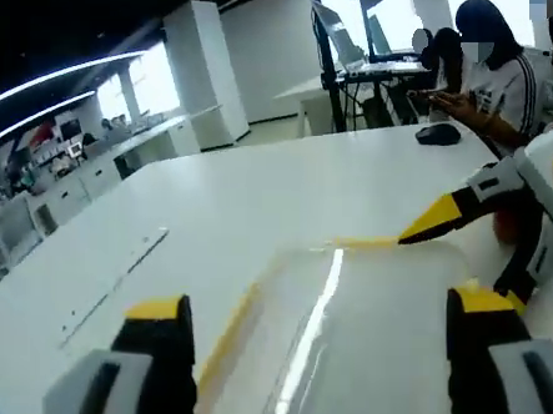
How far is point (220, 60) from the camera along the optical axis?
374.2 cm

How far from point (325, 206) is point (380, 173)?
12.0 cm

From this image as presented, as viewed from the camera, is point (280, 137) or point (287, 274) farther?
point (280, 137)

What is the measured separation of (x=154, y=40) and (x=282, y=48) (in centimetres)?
263.2

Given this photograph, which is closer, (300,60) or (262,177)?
(262,177)

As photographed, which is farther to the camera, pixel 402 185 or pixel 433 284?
pixel 402 185

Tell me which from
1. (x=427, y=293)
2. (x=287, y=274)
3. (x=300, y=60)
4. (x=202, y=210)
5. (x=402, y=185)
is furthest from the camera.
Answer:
(x=300, y=60)

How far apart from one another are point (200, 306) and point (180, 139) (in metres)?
2.837

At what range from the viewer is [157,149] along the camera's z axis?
9.119 ft

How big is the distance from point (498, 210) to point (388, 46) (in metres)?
1.375

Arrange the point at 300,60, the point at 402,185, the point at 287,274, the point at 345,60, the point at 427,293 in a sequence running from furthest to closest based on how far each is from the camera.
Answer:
the point at 300,60
the point at 345,60
the point at 402,185
the point at 287,274
the point at 427,293

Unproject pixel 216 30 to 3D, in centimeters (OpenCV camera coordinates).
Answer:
(-111.8, -287.1, 359.4)

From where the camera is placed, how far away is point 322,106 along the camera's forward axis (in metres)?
2.457

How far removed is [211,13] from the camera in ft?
11.267

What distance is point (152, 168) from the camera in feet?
3.215

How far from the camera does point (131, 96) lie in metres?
4.773

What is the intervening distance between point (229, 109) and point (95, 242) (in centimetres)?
385.0

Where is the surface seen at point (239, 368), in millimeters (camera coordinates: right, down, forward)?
(-37, 141, 197)

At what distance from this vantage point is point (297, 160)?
0.586m

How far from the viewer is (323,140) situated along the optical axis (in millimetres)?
665

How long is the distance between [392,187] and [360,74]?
438 mm

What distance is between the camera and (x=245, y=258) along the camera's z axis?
0.333 m

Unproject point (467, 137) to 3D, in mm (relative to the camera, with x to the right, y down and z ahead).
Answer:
(399, -137, 432)
